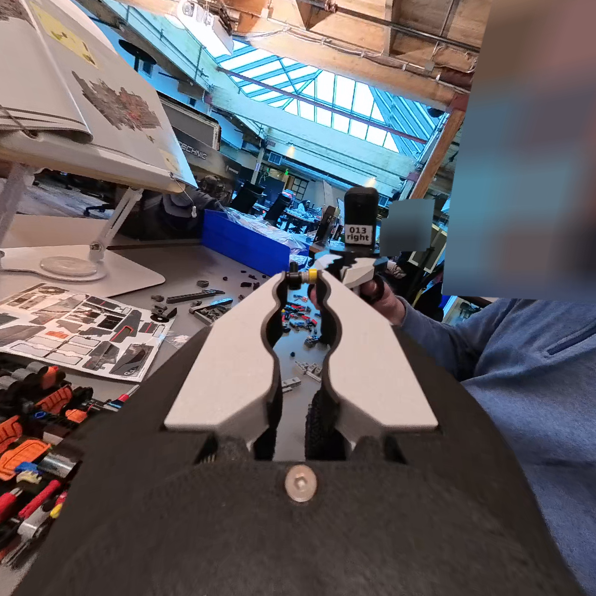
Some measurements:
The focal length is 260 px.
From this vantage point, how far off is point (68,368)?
approx. 23.3 cm
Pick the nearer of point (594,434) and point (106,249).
point (594,434)
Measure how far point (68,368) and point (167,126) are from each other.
approx. 46.6 cm
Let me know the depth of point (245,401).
approx. 6.8 cm
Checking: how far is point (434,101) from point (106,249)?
approx. 460.9 cm
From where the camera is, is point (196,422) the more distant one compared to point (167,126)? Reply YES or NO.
NO
